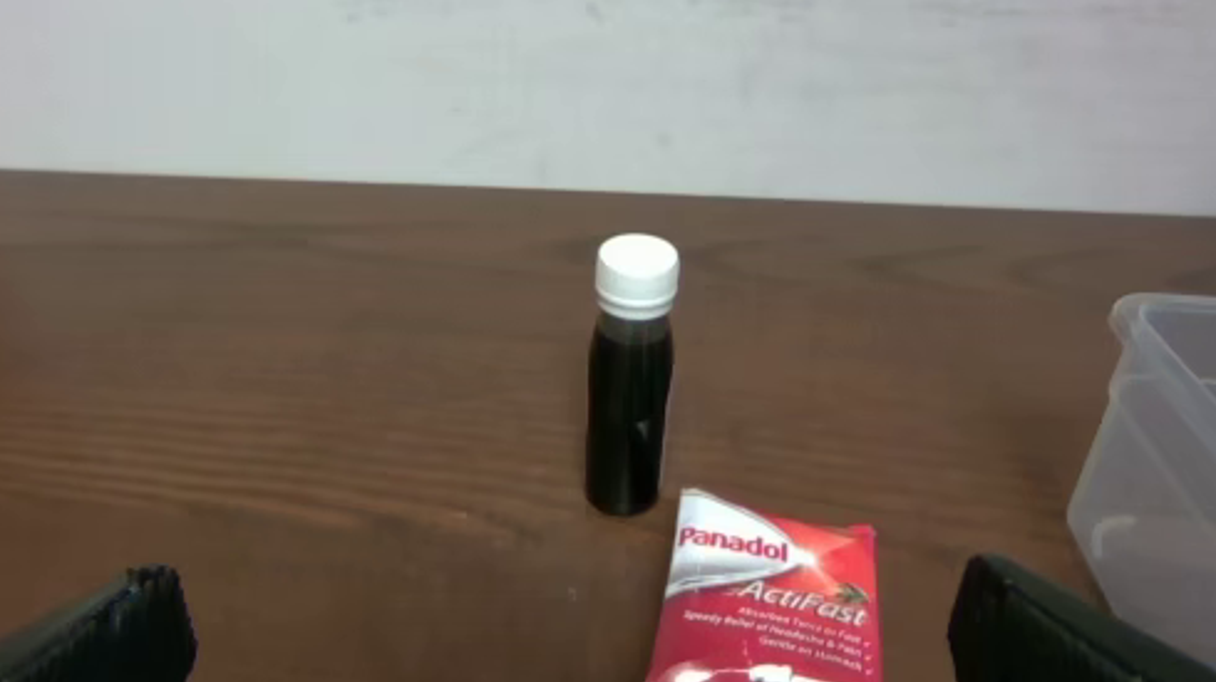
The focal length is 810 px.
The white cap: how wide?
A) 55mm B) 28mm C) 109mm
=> B)
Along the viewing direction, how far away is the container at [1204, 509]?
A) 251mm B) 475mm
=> A)
